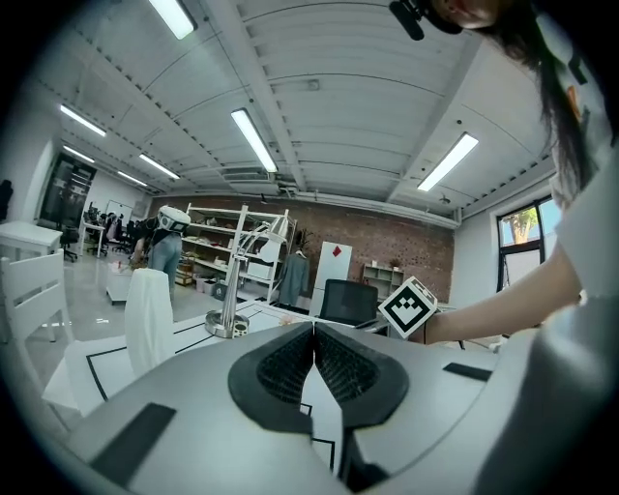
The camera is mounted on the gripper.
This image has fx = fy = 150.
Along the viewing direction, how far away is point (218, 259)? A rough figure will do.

approx. 2.8 m

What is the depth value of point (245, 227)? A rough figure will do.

approx. 3.3 m

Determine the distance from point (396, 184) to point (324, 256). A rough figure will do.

approx. 1.9 m

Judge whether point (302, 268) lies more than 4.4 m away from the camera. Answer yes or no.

no

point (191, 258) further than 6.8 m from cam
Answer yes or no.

no

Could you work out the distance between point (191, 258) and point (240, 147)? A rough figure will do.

approx. 2.6 m

